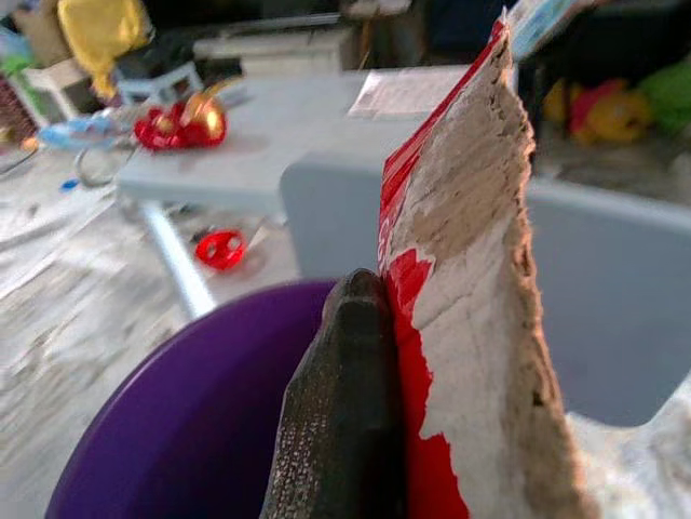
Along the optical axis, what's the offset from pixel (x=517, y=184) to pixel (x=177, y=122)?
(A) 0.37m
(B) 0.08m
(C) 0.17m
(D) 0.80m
(D) 0.80m
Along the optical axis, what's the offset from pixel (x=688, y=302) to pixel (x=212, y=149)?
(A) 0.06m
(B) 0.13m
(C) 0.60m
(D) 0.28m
(C) 0.60m
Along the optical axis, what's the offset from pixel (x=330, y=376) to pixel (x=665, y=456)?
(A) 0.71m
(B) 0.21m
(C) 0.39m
(A) 0.71m
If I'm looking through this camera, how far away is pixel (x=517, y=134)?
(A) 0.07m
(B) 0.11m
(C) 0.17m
(A) 0.07m
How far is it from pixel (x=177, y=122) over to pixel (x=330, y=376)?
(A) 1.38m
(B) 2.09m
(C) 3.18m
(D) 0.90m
(D) 0.90m
